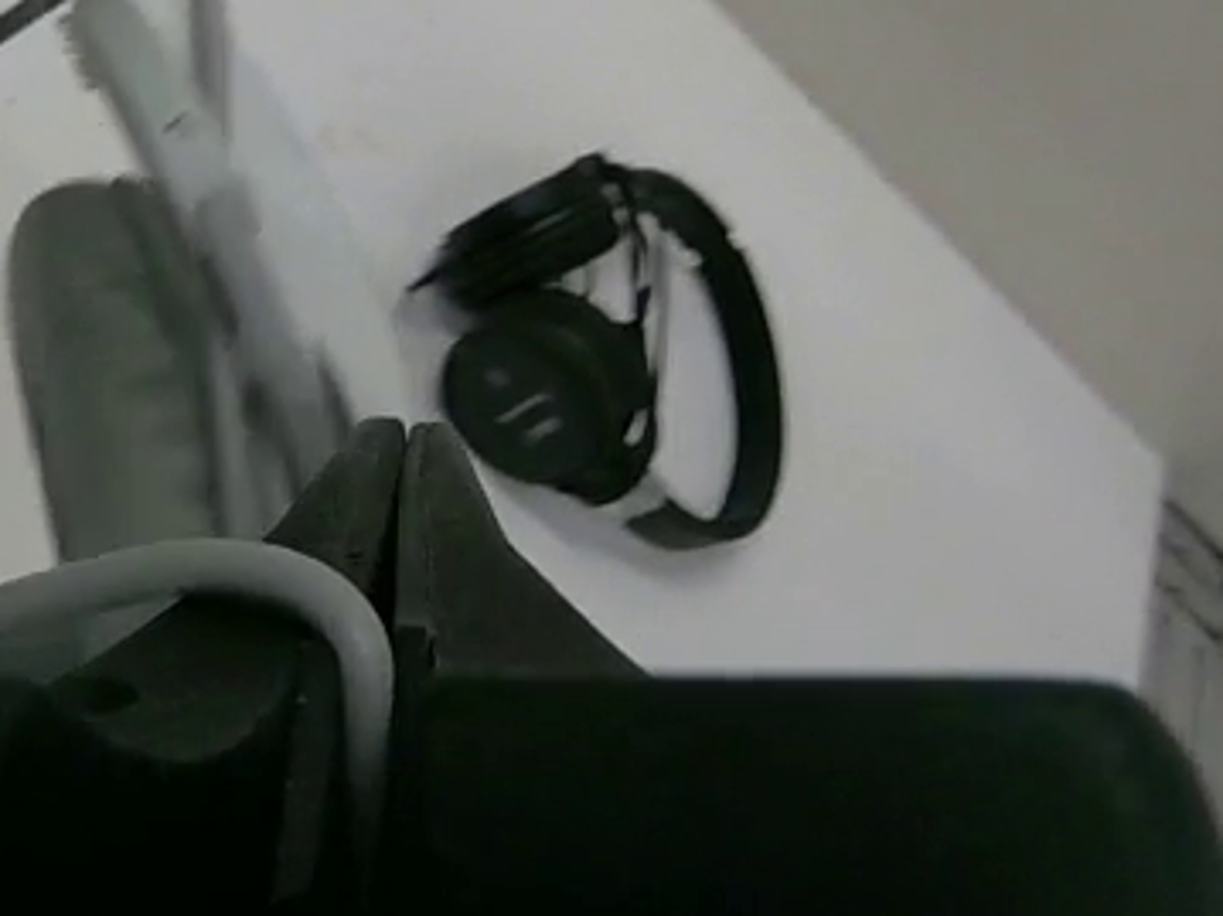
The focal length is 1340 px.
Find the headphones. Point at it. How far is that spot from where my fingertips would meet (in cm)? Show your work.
Where the fingertips would meet: at (403, 448), depth ~ 14.9 cm
Headphones: at (550, 386), depth ~ 45.9 cm
Forward = object depth - fingertip depth = 45.9 - 14.9 = 31.0 cm
Right of the fingertips ~ 3.8 cm
Down from the fingertips ~ 1.9 cm
Straight-line distance = sqrt(forward**2 + right**2 + down**2) = sqrt(31.0**2 + 3.8**2 + 1.9**2) = 31.3 cm
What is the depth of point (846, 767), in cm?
3.2
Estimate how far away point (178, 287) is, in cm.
17.8
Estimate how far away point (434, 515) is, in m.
0.109
